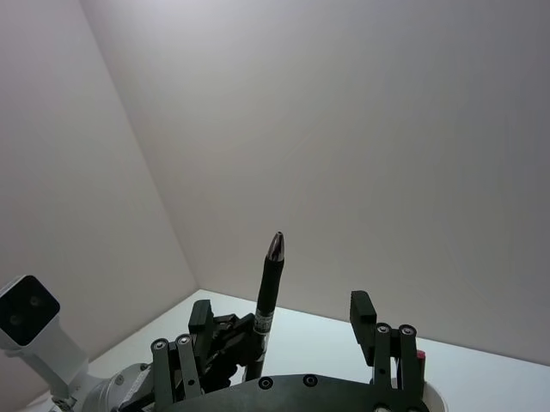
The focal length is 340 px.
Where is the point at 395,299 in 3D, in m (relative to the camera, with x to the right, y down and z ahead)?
(0.215, 0.164, 0.594)

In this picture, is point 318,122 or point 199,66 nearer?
point 318,122

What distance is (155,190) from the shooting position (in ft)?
3.33

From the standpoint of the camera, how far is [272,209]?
2.337 ft

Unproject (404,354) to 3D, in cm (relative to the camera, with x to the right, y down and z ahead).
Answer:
(5.3, 6.1, 13.7)

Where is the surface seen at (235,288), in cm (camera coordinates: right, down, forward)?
(-10.7, 23.3, 95.5)

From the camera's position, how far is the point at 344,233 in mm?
611

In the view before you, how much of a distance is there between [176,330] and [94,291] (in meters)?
0.24

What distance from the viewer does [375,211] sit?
548 millimetres

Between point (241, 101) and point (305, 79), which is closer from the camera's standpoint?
point (305, 79)

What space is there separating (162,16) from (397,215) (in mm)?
608

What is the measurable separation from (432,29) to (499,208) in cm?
23.3

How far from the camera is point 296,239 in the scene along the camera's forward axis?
0.70 metres

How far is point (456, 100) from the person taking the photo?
0.40m

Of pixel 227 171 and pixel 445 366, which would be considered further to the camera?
pixel 227 171

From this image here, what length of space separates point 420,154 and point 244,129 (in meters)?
0.34

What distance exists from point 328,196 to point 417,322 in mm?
268

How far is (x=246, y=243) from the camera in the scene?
0.83m

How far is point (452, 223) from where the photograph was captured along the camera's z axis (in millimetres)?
471

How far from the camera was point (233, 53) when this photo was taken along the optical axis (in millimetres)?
607

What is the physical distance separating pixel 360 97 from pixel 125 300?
0.83 metres

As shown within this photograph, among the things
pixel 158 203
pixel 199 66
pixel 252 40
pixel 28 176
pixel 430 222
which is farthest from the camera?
pixel 158 203

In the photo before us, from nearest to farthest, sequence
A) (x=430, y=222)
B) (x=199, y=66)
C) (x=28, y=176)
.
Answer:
(x=430, y=222)
(x=199, y=66)
(x=28, y=176)
